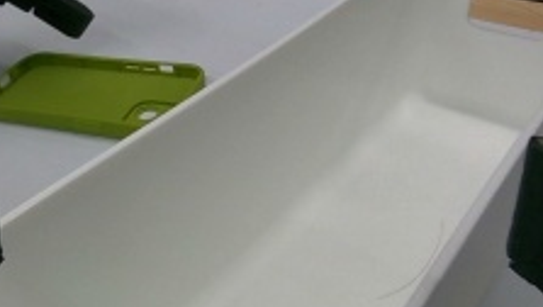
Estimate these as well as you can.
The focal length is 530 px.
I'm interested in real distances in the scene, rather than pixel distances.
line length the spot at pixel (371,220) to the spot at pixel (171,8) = 30.2 centimetres
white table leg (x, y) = no white table leg in this image
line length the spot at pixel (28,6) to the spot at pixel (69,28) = 3.4 centimetres
